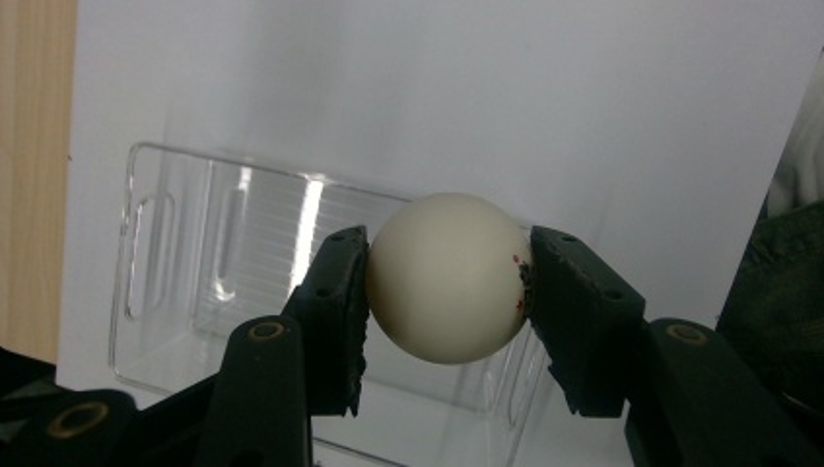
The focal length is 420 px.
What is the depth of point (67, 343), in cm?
37.8
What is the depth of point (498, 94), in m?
0.286
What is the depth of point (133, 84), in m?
0.323
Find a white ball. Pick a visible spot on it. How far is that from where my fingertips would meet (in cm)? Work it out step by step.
Where the fingertips would meet: pixel (448, 261), depth ~ 11.4 cm
White ball: pixel (449, 257), depth ~ 7.9 cm
Ahead = object depth - fingertip depth = 7.9 - 11.4 = -3.5 cm
Right of the fingertips ~ -0.3 cm
Down from the fingertips ~ -0.3 cm
Total distance = sqrt(ahead**2 + right**2 + down**2) = sqrt((-3.5)**2 + (-0.3)**2 + (-0.3)**2) = 3.5 cm
